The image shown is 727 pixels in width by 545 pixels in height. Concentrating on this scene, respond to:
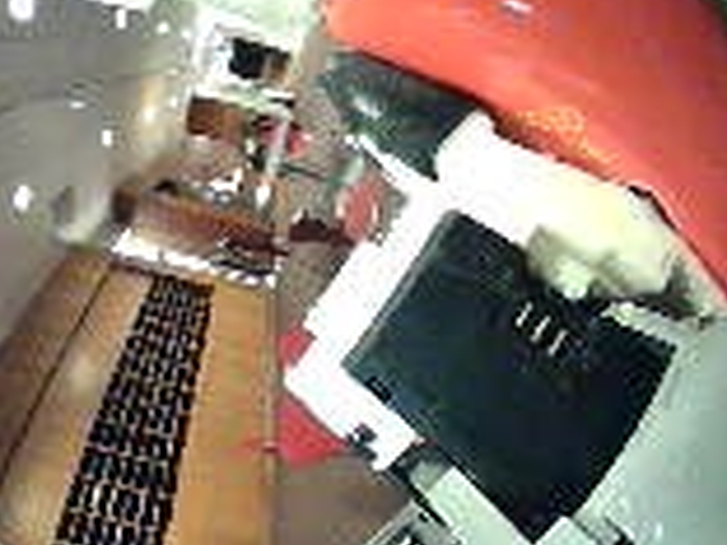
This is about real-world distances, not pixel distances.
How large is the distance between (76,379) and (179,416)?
1093 millimetres

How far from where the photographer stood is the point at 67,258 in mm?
3387

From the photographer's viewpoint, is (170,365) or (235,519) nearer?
(235,519)

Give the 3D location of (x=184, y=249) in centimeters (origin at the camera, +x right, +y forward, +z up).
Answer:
(-265.8, 504.0, 45.6)

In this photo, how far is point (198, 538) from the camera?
2045 millimetres

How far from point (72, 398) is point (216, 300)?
2296 millimetres

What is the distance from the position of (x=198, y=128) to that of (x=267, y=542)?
19.397 ft

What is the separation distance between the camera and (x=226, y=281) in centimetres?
475.8

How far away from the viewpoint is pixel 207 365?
3.436 m

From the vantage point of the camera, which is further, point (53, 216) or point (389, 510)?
point (53, 216)

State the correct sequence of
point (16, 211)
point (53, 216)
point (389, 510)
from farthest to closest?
point (53, 216) > point (16, 211) > point (389, 510)

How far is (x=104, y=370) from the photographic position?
8.838 feet

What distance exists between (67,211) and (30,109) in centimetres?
145.6

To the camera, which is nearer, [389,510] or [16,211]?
[389,510]

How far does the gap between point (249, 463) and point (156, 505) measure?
0.948m

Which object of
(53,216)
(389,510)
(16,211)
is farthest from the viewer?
(53,216)

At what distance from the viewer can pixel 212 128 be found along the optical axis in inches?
213.12

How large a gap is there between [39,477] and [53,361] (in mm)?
1210

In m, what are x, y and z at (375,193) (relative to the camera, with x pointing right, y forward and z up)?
(0.071, 1.939, 0.406)

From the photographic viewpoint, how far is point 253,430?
3.114 metres

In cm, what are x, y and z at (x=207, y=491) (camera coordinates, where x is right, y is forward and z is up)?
(-119.2, 238.8, -182.3)

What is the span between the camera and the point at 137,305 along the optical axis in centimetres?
358.1

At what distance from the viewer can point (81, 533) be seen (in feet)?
5.140
